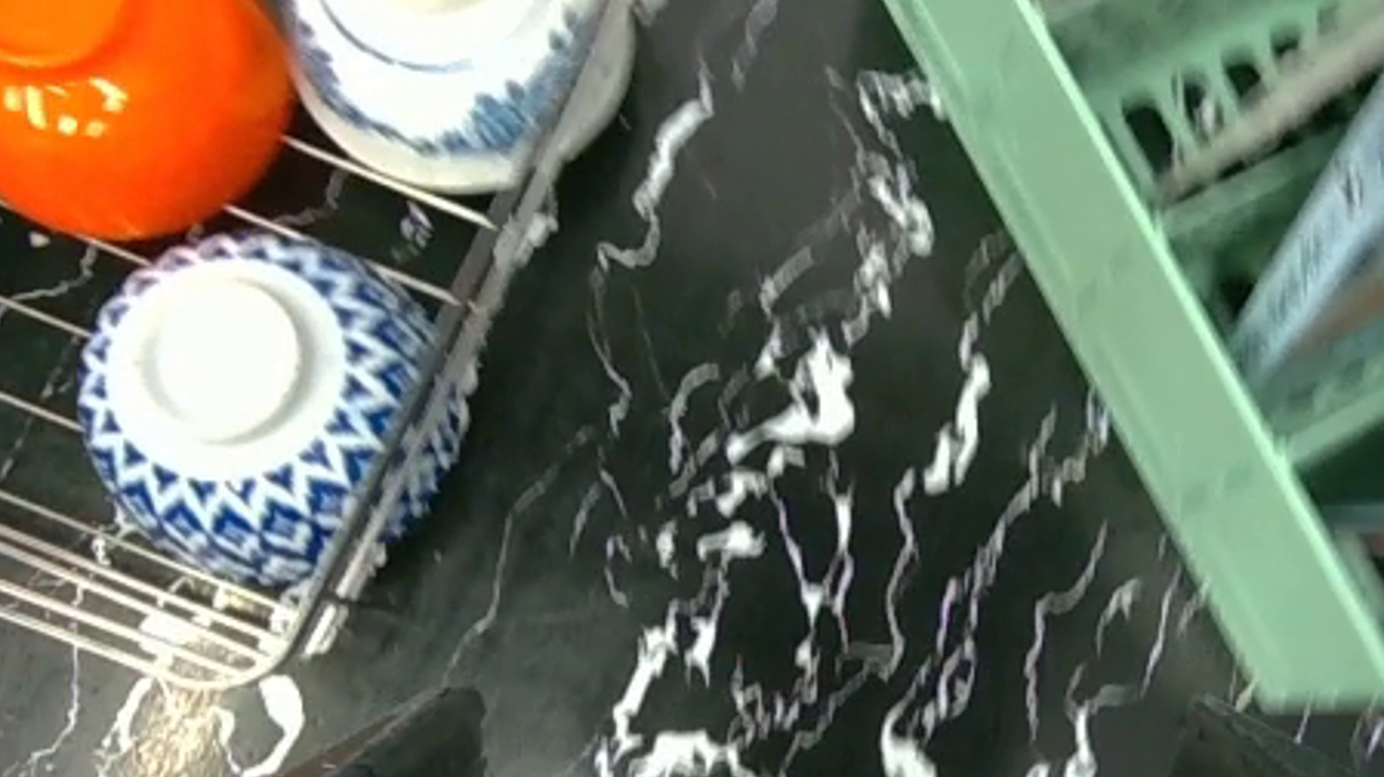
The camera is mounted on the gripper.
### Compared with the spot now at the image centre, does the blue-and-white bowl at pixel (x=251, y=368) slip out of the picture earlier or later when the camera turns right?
earlier

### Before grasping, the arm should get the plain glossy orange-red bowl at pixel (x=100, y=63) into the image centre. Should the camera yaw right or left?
left

